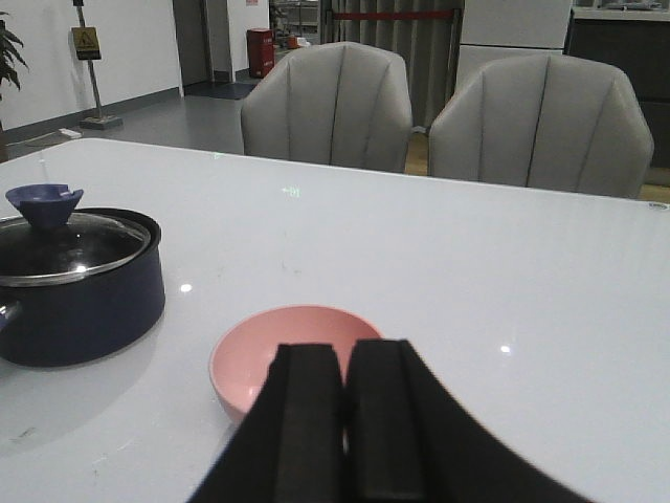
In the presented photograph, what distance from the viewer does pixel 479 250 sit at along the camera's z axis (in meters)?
0.67

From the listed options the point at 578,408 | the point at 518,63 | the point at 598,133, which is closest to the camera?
the point at 578,408

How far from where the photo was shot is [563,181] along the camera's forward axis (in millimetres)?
1236

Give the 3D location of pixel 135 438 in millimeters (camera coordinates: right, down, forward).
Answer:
(-148, 149, 390)

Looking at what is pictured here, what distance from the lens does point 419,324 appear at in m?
0.53

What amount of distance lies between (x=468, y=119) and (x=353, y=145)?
328 mm

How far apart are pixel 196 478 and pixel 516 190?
2.289 ft

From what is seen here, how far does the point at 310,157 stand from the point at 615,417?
1.17 m

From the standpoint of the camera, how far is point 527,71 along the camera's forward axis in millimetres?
1253

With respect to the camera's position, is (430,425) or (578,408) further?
(578,408)

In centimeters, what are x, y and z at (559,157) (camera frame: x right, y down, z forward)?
(54.1, -19.4, 123.5)

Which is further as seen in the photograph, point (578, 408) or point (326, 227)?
point (326, 227)

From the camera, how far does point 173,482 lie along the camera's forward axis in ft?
1.17

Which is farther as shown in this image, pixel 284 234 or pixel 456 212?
pixel 456 212

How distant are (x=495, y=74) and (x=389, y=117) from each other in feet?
0.89

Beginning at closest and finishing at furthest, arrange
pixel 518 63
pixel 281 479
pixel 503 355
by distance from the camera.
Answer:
pixel 281 479 → pixel 503 355 → pixel 518 63

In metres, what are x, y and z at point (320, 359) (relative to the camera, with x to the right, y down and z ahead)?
(-0.002, 0.024, 0.102)

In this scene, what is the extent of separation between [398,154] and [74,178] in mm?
738

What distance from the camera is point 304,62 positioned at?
4.695 ft

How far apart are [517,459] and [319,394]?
3.4 centimetres

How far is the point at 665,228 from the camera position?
730mm

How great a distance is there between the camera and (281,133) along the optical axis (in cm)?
145.5

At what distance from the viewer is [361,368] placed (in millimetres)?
101
